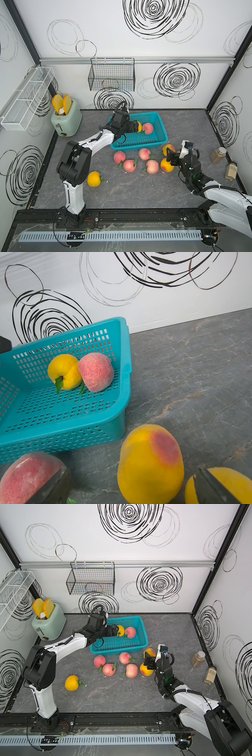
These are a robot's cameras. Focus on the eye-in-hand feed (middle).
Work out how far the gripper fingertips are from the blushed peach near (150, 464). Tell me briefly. The blushed peach near (150, 464) sits 6.4 centimeters from the gripper's fingertips.
